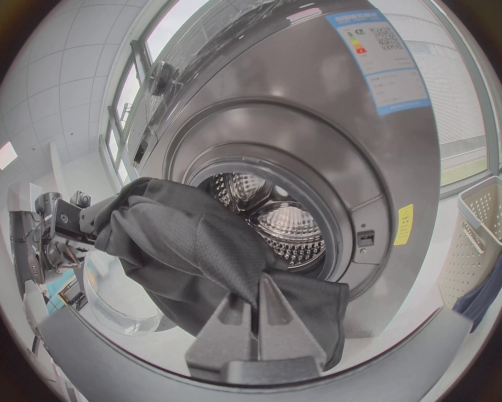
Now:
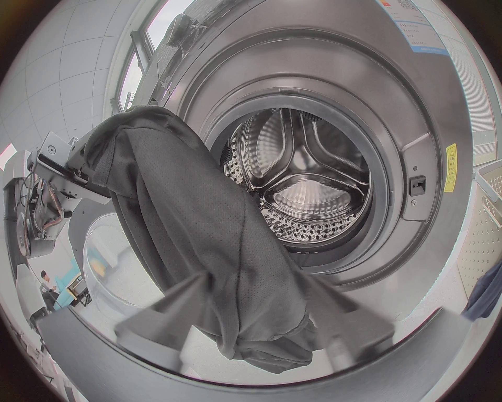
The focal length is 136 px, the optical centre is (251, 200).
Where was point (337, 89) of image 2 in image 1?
[292, 160]
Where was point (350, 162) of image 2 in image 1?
hidden
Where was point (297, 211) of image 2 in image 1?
[280, 232]
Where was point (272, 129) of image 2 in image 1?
hidden
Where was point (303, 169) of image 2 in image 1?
[284, 196]
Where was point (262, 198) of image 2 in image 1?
[247, 219]
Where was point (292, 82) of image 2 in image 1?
[254, 151]
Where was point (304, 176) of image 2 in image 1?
[284, 203]
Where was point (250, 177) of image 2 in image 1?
[236, 199]
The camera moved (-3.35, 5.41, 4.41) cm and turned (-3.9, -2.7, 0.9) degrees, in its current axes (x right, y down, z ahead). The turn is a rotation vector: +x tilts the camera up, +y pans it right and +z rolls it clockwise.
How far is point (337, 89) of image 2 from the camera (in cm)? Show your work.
Same point in image 1: (292, 160)
Lens distortion: too large to triangulate
Depth by eye ≈ 9.5 cm
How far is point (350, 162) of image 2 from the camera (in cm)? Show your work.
Same point in image 1: hidden, so can't triangulate
Depth by eye ≈ 35.3 cm
